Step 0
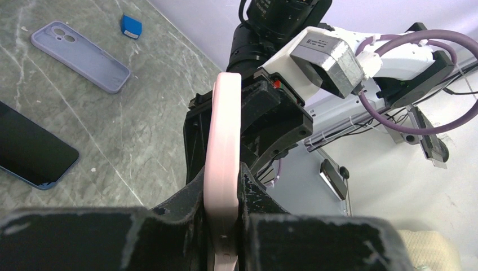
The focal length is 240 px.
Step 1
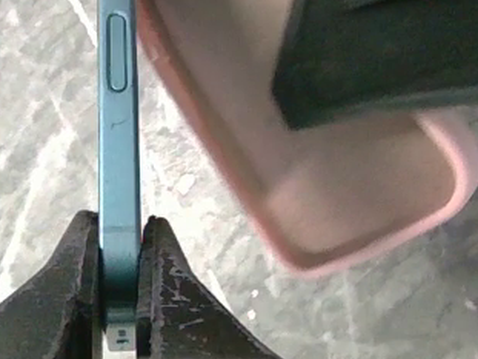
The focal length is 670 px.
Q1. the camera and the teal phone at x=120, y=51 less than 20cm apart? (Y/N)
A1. Y

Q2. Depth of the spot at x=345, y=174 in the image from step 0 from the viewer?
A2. It's about 102.4cm away.

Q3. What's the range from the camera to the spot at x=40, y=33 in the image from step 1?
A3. I'd say 32.2cm.

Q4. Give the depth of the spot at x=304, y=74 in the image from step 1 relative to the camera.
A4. 15.2cm, roughly.

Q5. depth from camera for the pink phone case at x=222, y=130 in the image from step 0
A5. I'd say 9.3cm.

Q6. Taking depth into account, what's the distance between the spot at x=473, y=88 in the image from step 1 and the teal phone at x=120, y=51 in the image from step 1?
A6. Roughly 6.5cm in a straight line.

